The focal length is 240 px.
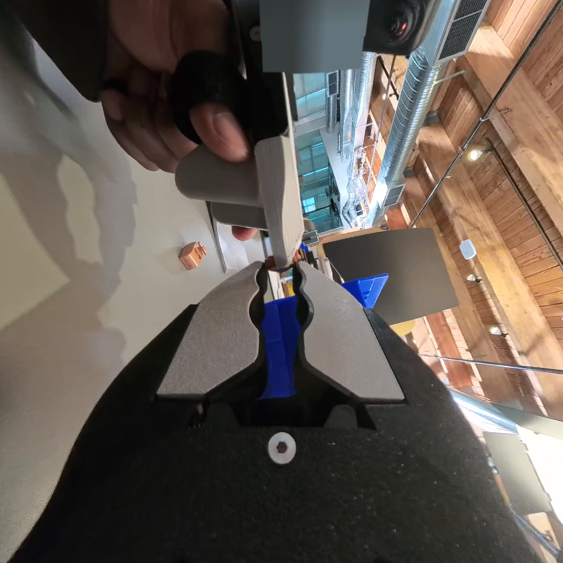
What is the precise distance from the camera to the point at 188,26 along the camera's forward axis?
102 millimetres

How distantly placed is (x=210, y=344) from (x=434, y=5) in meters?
0.194

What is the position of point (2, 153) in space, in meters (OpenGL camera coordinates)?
(-0.126, 0.058, -0.108)

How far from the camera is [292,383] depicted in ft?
1.055

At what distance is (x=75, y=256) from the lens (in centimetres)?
12.9

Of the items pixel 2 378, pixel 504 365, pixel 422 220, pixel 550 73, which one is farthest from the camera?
pixel 422 220

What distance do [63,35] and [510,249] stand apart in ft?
14.081

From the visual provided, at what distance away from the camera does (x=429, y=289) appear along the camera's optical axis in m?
0.763

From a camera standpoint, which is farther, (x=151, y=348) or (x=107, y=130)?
(x=107, y=130)

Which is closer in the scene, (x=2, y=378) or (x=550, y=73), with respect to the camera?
(x=2, y=378)

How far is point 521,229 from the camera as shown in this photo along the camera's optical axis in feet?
9.415

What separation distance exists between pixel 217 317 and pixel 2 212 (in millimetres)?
106

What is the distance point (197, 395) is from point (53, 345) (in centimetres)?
9.2

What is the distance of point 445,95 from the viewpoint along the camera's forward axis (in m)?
3.508

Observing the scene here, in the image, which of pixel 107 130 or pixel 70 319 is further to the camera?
pixel 107 130

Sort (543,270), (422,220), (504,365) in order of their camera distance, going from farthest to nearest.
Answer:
(422,220)
(504,365)
(543,270)

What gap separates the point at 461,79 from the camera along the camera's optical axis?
3126 mm

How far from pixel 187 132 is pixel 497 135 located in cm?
413.2

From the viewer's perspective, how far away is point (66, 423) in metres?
0.105

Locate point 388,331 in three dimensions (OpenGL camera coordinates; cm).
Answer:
(3.8, -1.8, -8.5)

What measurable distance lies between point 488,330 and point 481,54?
3726 millimetres

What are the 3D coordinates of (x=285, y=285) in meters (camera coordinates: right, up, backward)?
(0.023, -0.033, -1.793)

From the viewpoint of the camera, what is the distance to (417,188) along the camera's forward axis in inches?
191.59
